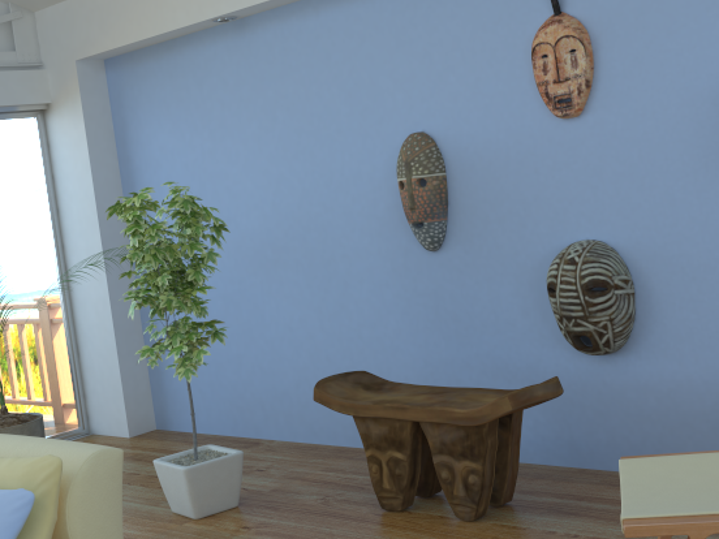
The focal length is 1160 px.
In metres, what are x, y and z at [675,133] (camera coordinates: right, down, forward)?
(1.17, -0.51, 4.37)

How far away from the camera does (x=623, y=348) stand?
4.66 m

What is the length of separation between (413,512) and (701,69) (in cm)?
199

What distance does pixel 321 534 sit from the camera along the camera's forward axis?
4.42 meters

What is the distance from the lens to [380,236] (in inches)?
213

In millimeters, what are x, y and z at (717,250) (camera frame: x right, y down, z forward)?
(1306, -73, 4338)

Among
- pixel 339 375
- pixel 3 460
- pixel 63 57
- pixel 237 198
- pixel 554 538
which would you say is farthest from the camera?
pixel 63 57

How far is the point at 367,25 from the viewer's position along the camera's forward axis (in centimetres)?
527

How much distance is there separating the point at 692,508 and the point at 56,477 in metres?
1.67

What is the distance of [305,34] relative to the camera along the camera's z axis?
553 cm

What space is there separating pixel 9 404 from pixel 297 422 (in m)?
1.79

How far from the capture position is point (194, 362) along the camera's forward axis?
4.78 meters

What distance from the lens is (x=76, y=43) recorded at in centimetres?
646

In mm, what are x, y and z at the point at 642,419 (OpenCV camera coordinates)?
(1106, 586, 4659)

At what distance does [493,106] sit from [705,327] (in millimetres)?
1246

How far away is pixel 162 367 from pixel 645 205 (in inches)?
127

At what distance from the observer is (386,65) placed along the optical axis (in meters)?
5.23

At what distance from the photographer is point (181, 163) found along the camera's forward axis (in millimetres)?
6299

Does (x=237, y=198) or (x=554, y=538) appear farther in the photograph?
(x=237, y=198)

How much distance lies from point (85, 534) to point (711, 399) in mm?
2420

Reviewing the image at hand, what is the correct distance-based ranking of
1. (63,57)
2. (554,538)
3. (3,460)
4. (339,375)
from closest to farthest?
(3,460), (554,538), (339,375), (63,57)

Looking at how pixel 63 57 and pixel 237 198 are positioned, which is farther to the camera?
pixel 63 57
